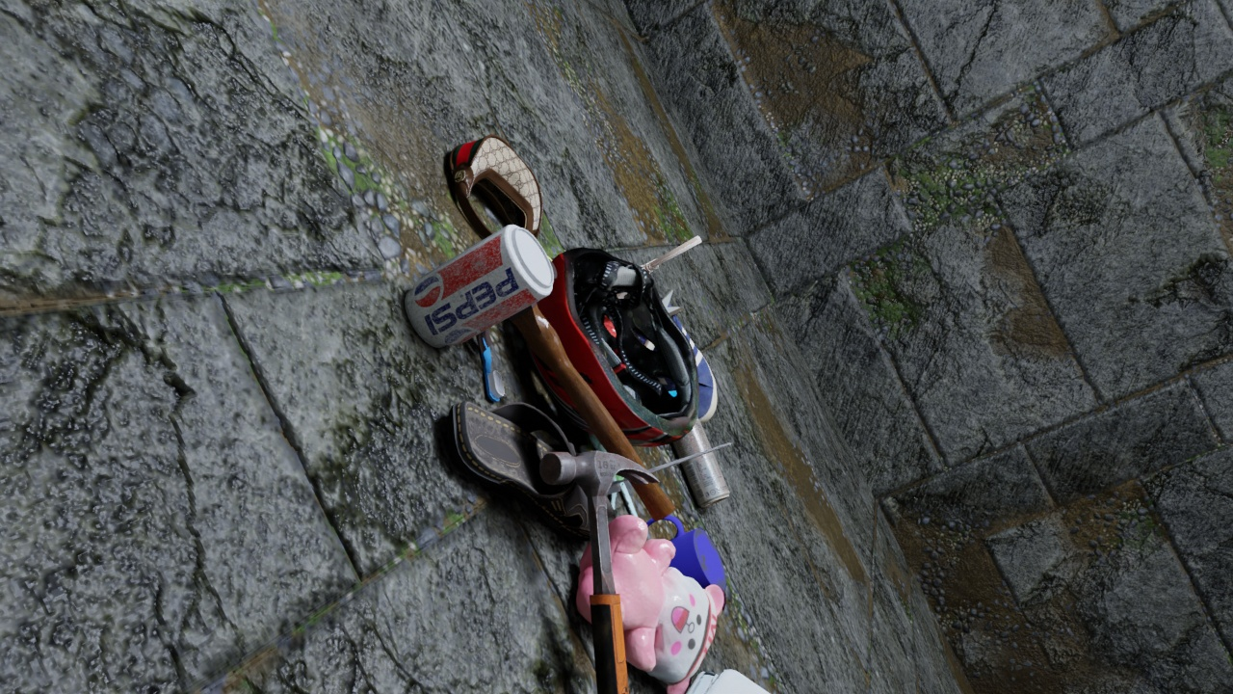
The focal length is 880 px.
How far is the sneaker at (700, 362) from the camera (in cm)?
142.8
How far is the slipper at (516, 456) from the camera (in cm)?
90.3
